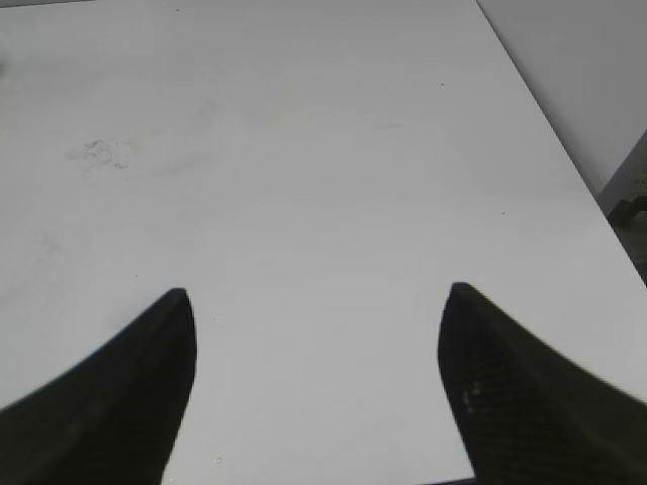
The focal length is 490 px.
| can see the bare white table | yep |
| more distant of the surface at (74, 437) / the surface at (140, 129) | the surface at (140, 129) |
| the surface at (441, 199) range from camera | 43 centimeters |
